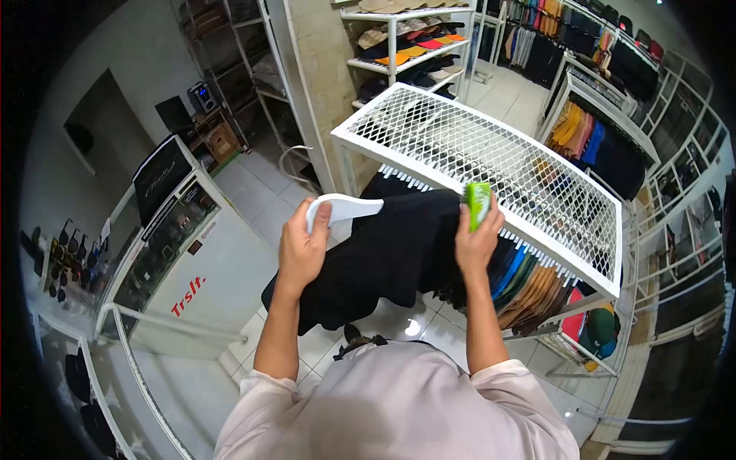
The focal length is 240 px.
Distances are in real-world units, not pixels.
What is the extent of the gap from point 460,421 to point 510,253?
610 millimetres

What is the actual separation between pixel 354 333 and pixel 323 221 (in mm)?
1209

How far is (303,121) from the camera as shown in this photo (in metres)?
1.056

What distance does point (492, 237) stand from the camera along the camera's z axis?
41.0 centimetres

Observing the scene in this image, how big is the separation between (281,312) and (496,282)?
65.9cm

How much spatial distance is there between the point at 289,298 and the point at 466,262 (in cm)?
30.4

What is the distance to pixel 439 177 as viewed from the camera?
1.853 feet

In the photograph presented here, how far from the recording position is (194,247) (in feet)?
2.512

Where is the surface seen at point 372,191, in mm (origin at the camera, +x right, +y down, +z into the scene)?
(-32, -130, 832)

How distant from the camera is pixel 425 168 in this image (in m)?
0.580

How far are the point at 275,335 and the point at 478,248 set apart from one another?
14.72 inches

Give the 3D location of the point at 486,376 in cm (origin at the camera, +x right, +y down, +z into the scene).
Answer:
(18.8, 26.4, 33.0)

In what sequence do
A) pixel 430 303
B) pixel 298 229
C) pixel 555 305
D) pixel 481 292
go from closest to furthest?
pixel 298 229, pixel 481 292, pixel 555 305, pixel 430 303

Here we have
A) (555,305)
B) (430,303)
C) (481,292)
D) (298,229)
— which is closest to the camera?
(298,229)

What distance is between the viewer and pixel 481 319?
1.262 feet

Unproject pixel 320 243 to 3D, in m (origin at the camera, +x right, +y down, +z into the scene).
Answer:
(-0.081, 0.020, 0.306)

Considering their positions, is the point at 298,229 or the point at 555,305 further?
the point at 555,305

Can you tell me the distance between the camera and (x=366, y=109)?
0.713 metres

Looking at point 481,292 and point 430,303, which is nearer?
point 481,292

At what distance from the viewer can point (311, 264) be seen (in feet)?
1.005

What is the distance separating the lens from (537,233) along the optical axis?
47.5 centimetres

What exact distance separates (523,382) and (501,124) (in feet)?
2.478

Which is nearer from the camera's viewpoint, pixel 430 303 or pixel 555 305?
pixel 555 305
